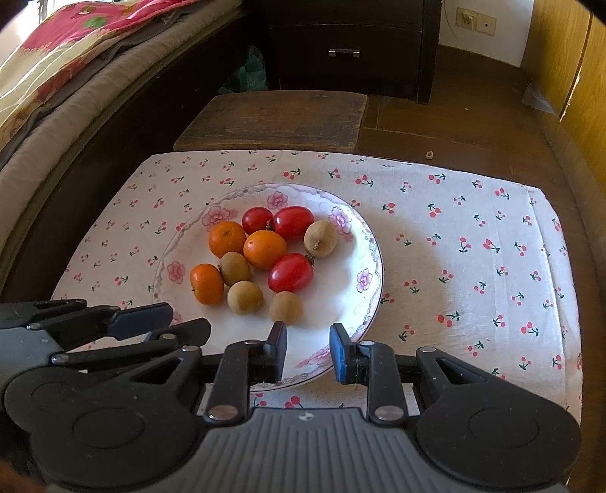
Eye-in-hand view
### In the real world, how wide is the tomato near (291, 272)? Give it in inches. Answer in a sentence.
The true width of the tomato near (291, 272) is 1.5 inches.

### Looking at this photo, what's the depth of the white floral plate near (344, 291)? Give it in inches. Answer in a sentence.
The camera is separated from the white floral plate near (344, 291) by 8.6 inches.

